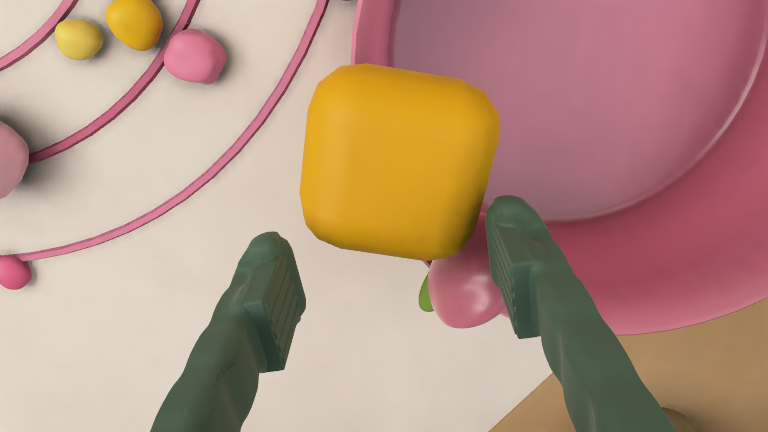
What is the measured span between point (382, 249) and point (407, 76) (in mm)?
57

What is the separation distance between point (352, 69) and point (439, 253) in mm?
66

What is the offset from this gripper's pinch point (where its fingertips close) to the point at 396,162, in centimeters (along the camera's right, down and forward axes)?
(0.1, -3.1, -2.2)

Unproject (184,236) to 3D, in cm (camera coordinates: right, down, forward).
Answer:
(-14.8, 1.5, 37.2)

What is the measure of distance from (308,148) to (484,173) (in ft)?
0.187

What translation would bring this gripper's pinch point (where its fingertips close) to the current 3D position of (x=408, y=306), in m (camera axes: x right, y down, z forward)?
(0.016, 0.055, 0.216)

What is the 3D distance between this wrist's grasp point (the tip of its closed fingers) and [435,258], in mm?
15

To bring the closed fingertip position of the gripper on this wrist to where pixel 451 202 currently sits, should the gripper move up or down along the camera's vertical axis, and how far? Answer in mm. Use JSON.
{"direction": "up", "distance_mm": 19}

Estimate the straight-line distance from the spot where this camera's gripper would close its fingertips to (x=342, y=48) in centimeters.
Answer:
18.7

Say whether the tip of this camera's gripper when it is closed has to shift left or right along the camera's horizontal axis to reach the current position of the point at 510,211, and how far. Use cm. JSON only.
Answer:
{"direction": "right", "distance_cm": 3.7}

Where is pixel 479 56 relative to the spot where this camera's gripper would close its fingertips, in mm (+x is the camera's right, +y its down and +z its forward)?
(56, -114, 136)

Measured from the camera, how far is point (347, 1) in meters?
0.305

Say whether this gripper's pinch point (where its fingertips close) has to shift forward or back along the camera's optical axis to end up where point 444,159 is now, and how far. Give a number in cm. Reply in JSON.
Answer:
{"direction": "back", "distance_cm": 2.3}

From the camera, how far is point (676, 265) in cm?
28.9

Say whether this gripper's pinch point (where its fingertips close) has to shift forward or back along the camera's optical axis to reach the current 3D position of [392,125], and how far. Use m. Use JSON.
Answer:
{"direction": "back", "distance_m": 0.026}

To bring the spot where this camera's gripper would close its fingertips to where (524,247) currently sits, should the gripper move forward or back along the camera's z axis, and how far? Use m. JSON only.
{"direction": "back", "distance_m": 0.034}

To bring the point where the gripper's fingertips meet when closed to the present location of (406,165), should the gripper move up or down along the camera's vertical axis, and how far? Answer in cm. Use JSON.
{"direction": "up", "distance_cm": 3.0}

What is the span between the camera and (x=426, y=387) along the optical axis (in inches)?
16.72

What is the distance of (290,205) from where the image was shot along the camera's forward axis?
360 millimetres

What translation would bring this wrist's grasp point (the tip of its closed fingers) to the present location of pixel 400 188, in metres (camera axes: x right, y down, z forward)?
(0.002, -0.024, -0.019)
